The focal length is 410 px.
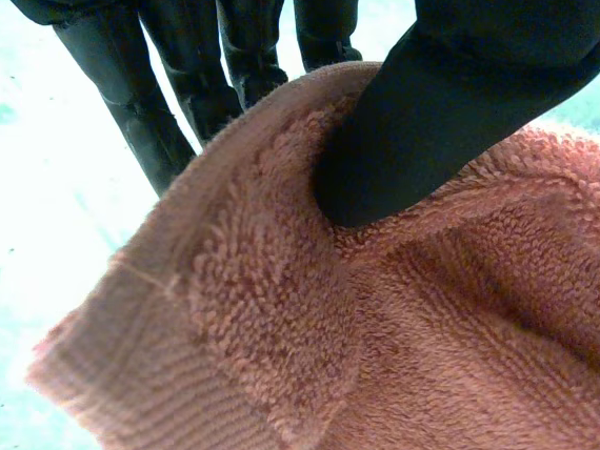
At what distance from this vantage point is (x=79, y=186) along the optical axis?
633mm

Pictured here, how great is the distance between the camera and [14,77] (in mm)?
623

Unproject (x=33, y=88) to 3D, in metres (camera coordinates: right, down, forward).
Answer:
(-0.401, -0.205, 0.628)

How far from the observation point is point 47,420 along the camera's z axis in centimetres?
60.6

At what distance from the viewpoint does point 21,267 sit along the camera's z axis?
1.978ft

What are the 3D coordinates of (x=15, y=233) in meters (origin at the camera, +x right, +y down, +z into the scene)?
(-0.413, 0.013, 0.604)

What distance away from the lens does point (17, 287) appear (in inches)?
23.57

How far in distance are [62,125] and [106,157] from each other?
3.04 inches

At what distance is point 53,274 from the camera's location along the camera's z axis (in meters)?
0.61

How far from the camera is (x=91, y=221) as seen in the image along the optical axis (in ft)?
2.08

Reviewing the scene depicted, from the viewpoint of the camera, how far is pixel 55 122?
63.2cm

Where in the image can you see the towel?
[393,343]
